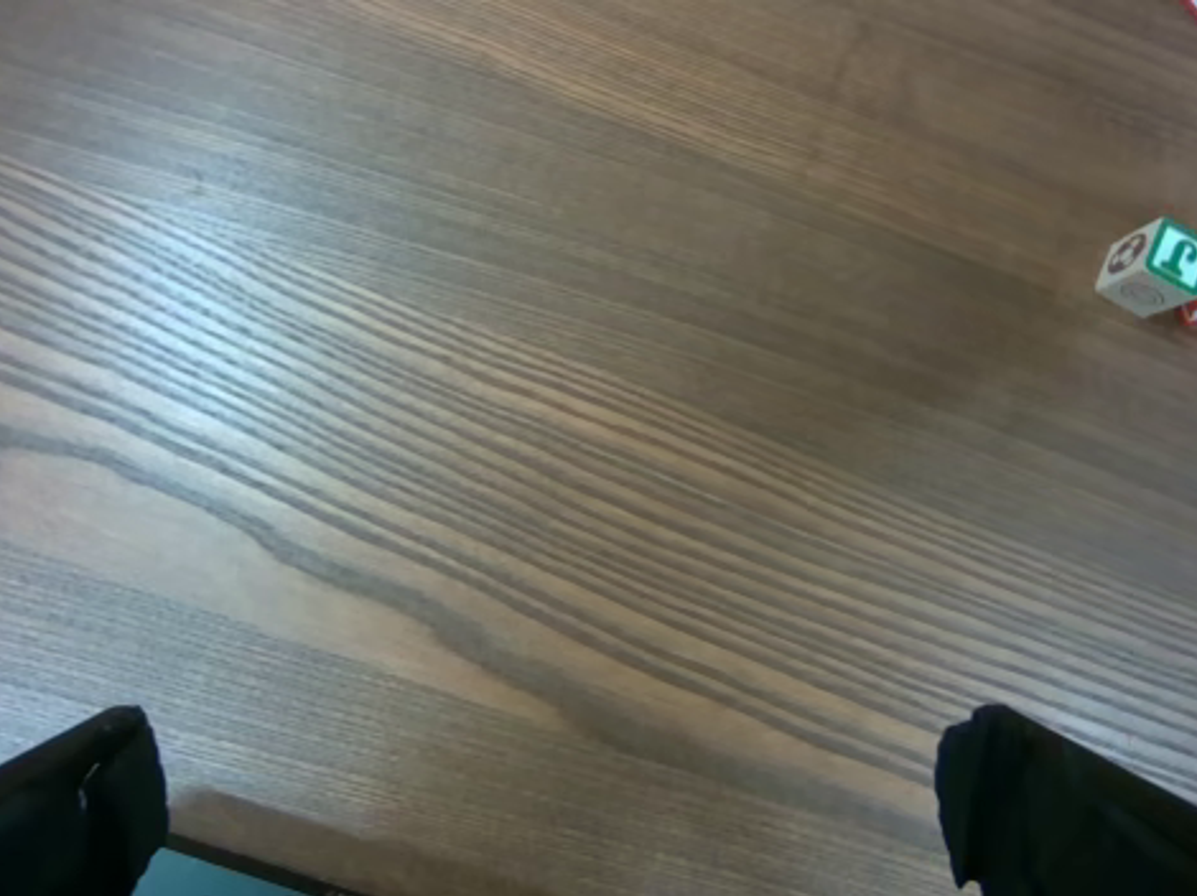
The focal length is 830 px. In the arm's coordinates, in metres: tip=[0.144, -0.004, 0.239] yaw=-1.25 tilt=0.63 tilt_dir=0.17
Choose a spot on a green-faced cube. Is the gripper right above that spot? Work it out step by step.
Green-faced cube: at (1160, 258)
Going straight down, the gripper lands at: (497, 642)
Error right in the picture ≈ 0.296 m
Error up in the picture ≈ 0.173 m
Picture right, in the arm's axes = (cos(yaw), sin(yaw)) = (cos(-1.25), sin(-1.25)) = (0.315, -0.949)
Picture up, in the arm's axes = (-sin(yaw), cos(yaw)) = (0.949, 0.315)
Move = error right × picture right + error up × picture up = 0.296 × (0.315, -0.949) + 0.173 × (0.949, 0.315) = (0.257, -0.226) m
Target = tip + move = (0.144, -0.004) + (0.257, -0.226) = (0.401, -0.230) m
Length of the move = √(0.257² + (-0.226)²) = 0.342 m
Lined up (within 0.02 m)? 0.342 ≥ 0.02, so no
